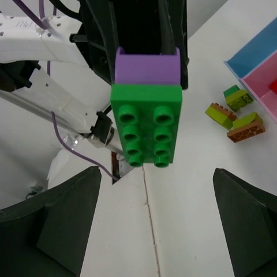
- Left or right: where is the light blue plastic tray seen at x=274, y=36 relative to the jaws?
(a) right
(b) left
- (a) right
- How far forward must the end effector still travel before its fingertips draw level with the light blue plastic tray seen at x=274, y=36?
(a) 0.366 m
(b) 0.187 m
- (a) 0.366 m
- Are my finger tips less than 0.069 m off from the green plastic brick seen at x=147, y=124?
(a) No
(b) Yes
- (b) Yes
